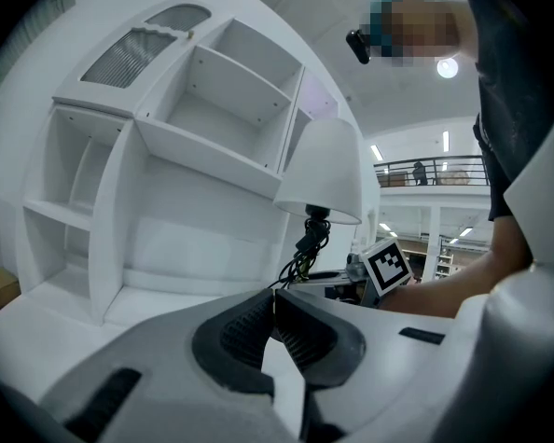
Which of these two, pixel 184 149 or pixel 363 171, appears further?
pixel 363 171

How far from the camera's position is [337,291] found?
19.3cm

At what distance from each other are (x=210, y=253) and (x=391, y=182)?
482.2cm

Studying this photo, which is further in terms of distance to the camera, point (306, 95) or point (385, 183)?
point (385, 183)

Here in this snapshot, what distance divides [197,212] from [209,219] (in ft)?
0.19

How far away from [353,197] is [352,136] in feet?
0.37

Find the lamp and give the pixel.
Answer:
(324, 174)

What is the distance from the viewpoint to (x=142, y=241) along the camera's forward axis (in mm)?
390

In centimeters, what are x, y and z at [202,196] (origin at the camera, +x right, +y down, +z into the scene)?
(-29.3, -10.0, 51.4)

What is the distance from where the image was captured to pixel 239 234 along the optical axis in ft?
2.02

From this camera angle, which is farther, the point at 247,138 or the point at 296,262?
the point at 247,138

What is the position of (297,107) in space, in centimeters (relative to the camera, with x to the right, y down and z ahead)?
(7.8, -43.1, 44.6)

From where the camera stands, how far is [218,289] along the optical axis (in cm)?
54.5

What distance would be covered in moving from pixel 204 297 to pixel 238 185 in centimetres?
48.9

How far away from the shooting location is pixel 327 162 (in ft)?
0.64

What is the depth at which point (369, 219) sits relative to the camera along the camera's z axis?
5.161 feet

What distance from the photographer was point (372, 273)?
173mm

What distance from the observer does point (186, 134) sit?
25.6 centimetres
